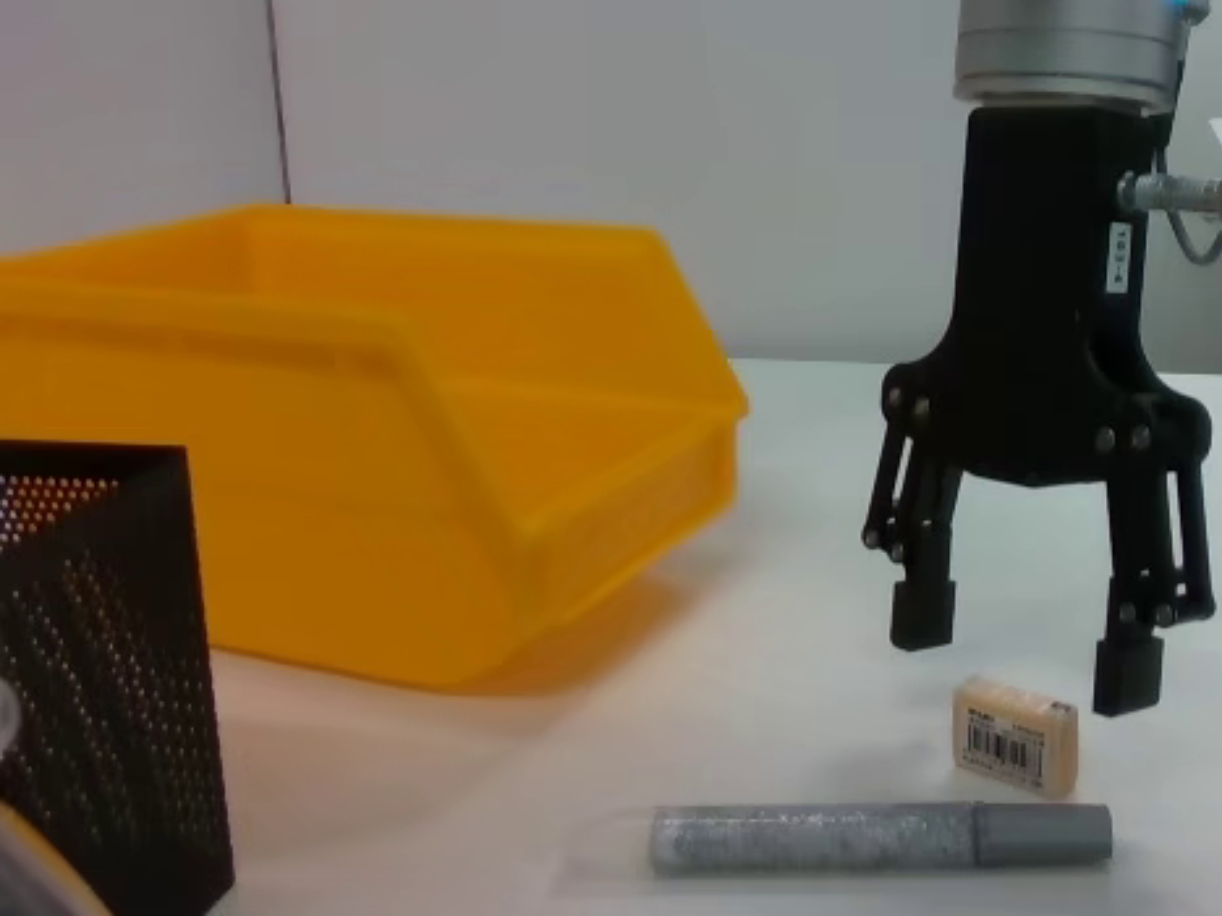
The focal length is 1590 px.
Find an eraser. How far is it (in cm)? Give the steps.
Position in the image: (1013, 739)
Edge pixels: (953, 717), (1080, 759)
Span in pixels = √((1080 - 953)² + (759 - 717)²) = 134 px
True span ≈ 3.4 cm
Depth = focal length × true span / span in pixels = 1590 × 3.4 / 134 = 40.3 cm
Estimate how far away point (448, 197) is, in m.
0.876
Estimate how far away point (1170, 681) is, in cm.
47.7
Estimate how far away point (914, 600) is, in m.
0.411
